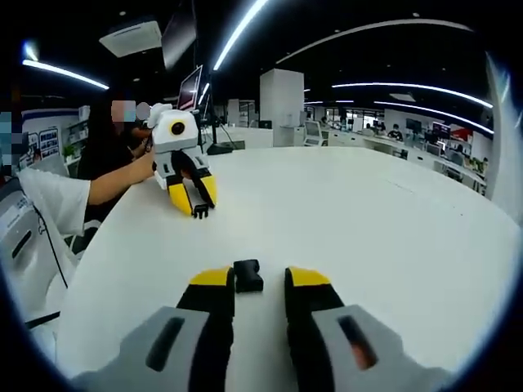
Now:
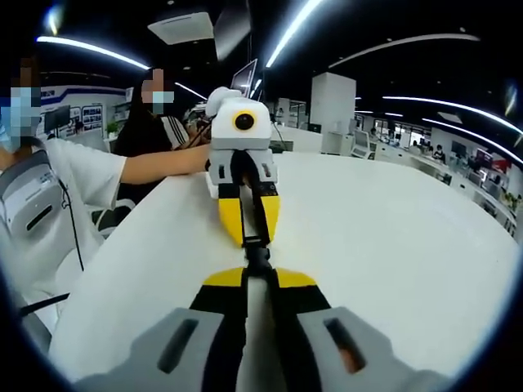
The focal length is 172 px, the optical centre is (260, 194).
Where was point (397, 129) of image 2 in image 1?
[349, 115]
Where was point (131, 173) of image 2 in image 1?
[96, 194]
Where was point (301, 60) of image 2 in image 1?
[248, 60]
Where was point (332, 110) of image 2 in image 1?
[281, 105]
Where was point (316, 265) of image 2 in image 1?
[266, 238]
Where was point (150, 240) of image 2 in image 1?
[123, 244]
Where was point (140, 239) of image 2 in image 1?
[114, 246]
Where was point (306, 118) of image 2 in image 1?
[256, 115]
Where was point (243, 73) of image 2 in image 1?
[191, 80]
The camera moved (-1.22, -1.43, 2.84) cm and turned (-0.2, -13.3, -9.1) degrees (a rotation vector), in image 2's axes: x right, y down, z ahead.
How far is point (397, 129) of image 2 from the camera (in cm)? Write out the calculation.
Same point in image 1: (349, 115)
Lens distortion: too large to triangulate
Depth by eye: about 381.1 cm
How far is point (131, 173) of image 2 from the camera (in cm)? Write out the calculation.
Same point in image 1: (96, 194)
Lens distortion: too large to triangulate
Depth by eye: about 32.6 cm
